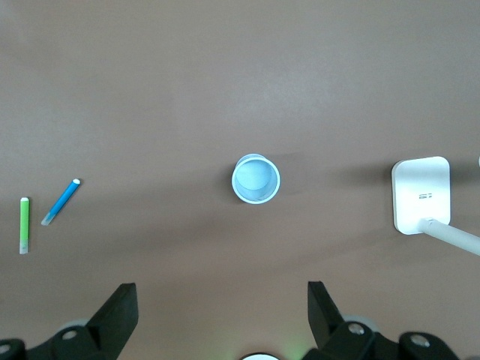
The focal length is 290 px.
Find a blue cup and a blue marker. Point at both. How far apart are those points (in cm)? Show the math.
Blue cup: at (256, 178), depth: about 63.8 cm
Blue marker: at (62, 201), depth: about 64.4 cm
Offset in the image plane: about 43.6 cm
Depth offset = 64.4 - 63.8 = 0.6 cm
Distance = sqrt(offset in the image plane^2 + depth offset^2) = sqrt(43.6^2 + 0.6^2) = 43.6 cm
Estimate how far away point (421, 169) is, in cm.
62.7
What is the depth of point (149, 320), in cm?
70.3
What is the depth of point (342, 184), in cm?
64.7
